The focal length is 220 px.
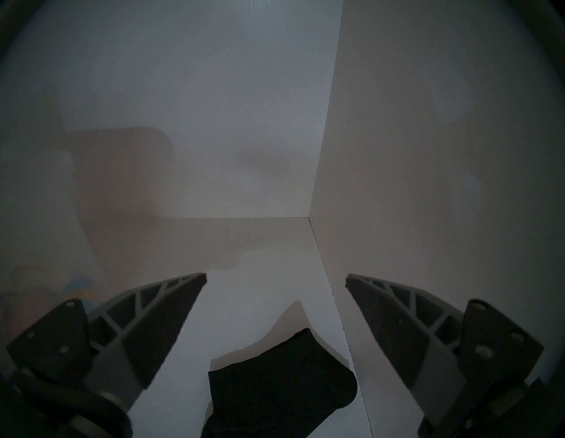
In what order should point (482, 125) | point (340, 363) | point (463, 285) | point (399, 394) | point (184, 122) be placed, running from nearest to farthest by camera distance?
point (482, 125)
point (463, 285)
point (399, 394)
point (340, 363)
point (184, 122)

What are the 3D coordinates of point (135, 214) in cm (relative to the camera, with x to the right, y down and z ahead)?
(-31.8, -1.0, 43.7)

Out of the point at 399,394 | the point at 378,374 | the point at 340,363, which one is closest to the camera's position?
the point at 399,394

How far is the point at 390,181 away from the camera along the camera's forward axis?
20.9 centimetres

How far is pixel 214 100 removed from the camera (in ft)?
1.064

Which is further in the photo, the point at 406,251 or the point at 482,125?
the point at 406,251

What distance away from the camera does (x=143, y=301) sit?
2.86 inches

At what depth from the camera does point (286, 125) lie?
362 millimetres

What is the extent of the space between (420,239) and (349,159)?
0.155 metres

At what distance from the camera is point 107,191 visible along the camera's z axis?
0.395 metres

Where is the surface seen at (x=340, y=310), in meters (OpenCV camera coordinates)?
(0.090, 0.143, 0.328)

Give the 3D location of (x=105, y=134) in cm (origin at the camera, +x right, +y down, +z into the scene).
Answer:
(-31.4, -14.9, 32.7)

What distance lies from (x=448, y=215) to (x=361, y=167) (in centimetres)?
13.5

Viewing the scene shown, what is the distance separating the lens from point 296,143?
1.259 feet

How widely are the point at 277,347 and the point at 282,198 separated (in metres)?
0.282

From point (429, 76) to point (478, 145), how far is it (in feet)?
0.237

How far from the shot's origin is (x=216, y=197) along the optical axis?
43.5 centimetres

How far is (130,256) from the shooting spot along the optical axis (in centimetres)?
37.0

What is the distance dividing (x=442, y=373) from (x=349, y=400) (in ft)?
0.855

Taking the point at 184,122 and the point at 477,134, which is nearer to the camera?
the point at 477,134

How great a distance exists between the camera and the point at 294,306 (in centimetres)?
33.2

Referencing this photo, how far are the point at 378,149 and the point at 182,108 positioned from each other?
0.302 meters

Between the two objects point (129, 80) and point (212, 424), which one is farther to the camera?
point (129, 80)
